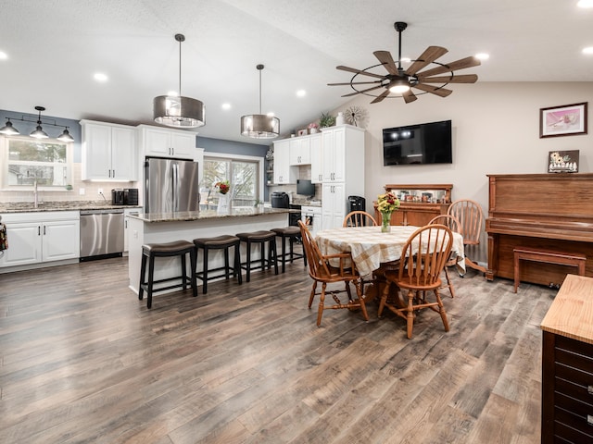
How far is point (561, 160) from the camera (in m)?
4.004
